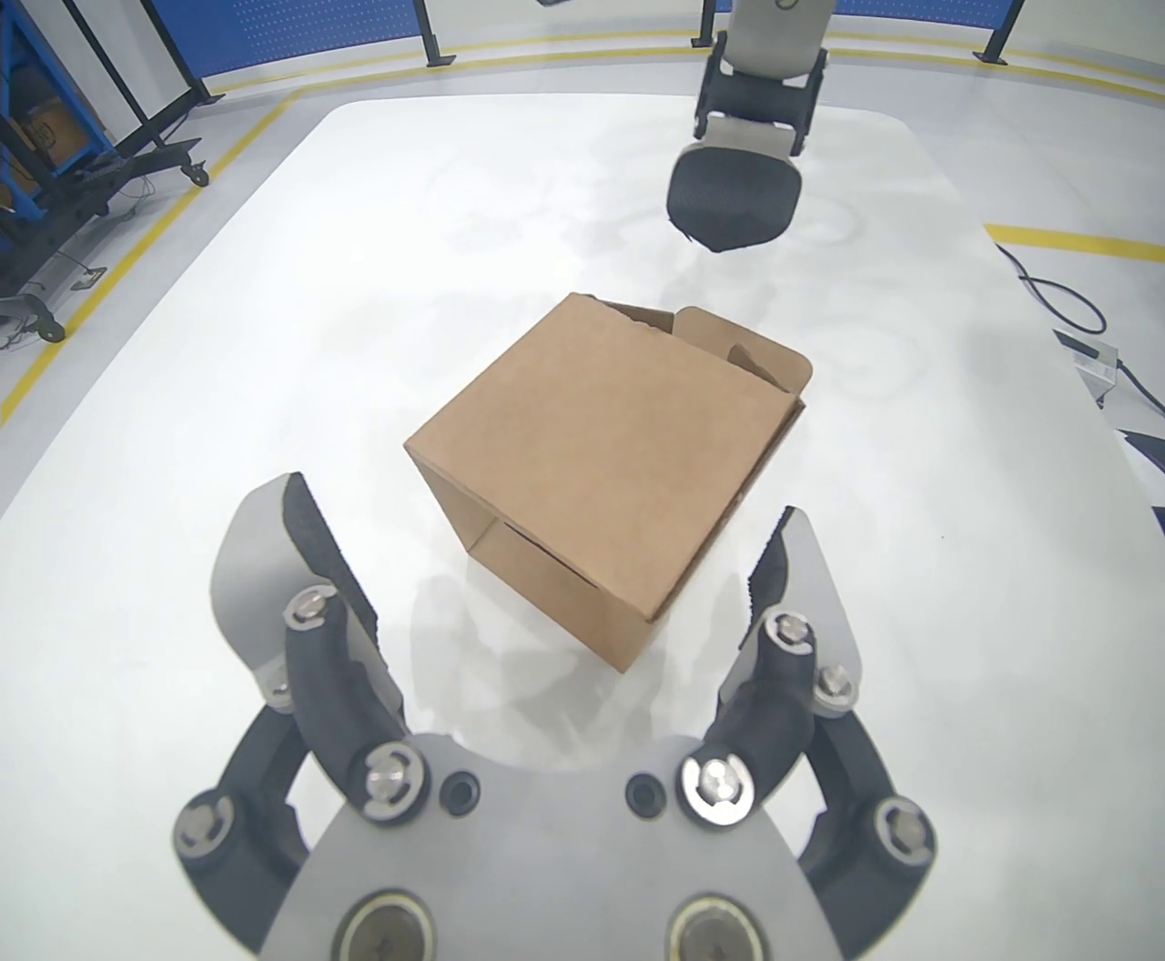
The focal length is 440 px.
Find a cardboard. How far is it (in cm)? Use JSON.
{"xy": [588, 469], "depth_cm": 10.9}
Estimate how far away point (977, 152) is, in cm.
146.0
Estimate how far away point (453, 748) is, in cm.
6.2
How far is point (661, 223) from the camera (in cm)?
31.0
